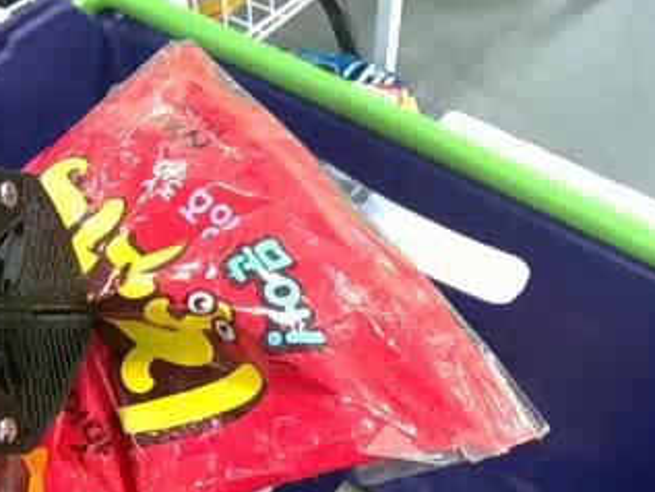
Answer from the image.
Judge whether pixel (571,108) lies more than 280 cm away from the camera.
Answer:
No.
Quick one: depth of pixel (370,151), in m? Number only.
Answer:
0.340
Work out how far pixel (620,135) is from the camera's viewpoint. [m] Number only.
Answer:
1.582
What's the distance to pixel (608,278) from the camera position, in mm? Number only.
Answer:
308
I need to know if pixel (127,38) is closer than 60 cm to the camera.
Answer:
Yes.
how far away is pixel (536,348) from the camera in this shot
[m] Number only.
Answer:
0.347
